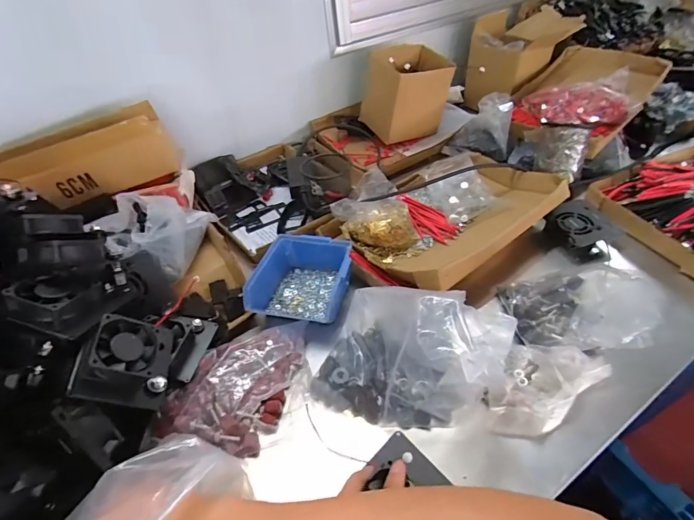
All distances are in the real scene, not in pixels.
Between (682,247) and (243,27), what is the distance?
2.785 feet

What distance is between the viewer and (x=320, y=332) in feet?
1.798

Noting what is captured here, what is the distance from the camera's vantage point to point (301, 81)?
873mm

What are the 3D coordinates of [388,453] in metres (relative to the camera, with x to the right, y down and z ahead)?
(0.041, 0.193, 0.391)

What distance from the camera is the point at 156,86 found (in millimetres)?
811

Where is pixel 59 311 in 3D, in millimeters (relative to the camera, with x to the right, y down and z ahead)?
(-279, 50, 389)

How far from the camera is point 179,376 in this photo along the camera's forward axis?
489mm

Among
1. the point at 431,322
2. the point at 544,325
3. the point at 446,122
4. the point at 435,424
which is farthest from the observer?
the point at 446,122

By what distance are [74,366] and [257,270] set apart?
0.786 feet

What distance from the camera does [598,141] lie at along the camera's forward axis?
2.421 ft

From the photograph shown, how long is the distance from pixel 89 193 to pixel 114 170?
0.189 feet

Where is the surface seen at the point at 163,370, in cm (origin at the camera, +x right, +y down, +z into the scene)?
(-20.5, 12.4, 44.4)

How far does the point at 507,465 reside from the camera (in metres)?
0.387

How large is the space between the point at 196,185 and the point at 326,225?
0.288 m

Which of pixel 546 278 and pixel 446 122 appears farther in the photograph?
pixel 446 122

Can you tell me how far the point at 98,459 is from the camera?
1.212ft

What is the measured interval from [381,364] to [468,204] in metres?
0.365

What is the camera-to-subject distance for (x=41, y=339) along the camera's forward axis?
0.400m

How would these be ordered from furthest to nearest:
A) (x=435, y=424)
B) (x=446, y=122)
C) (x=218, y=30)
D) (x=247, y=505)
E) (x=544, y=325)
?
(x=446, y=122) → (x=218, y=30) → (x=544, y=325) → (x=435, y=424) → (x=247, y=505)

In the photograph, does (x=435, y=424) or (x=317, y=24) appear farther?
(x=317, y=24)

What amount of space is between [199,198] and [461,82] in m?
0.748

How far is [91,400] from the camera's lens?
381mm

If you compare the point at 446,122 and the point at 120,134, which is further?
the point at 446,122
